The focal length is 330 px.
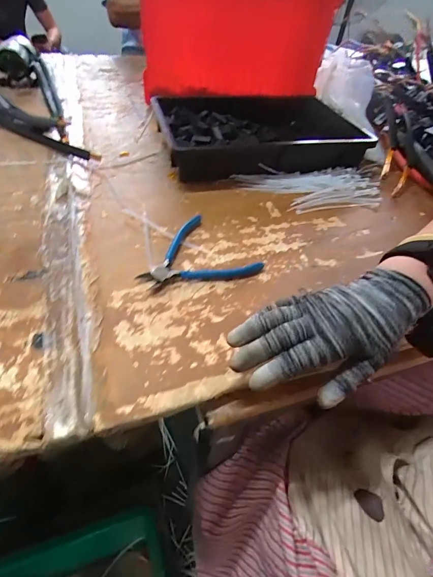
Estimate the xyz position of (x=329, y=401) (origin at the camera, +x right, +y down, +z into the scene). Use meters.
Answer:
(0.094, 0.094, 0.277)

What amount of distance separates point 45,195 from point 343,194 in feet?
1.540

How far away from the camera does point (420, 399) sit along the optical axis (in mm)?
447

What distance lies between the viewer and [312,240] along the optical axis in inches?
18.54

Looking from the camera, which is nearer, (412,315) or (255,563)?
(412,315)

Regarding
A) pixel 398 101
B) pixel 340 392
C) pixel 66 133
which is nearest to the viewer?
pixel 340 392

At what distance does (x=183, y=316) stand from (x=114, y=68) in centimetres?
92.8

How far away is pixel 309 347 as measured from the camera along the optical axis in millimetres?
274

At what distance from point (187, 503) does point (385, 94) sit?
1053 mm

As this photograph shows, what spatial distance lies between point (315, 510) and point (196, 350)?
0.213 metres

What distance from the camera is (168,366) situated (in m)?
0.316

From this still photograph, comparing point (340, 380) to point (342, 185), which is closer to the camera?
point (340, 380)

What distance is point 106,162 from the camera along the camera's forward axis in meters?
0.569

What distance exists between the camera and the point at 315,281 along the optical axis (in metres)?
0.416

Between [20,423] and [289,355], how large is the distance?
221 mm

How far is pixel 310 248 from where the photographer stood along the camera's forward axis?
458 mm

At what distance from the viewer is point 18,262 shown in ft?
1.272

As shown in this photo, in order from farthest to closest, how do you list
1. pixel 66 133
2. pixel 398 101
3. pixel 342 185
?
pixel 398 101
pixel 66 133
pixel 342 185

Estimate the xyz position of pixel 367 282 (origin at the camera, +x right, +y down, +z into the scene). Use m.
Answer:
(0.139, -0.006, 0.306)

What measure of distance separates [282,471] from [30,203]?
0.478 m

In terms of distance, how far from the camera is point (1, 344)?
1.019ft

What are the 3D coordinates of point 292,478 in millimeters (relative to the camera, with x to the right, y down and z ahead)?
(88, 219, 383)

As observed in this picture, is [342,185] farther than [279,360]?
Yes
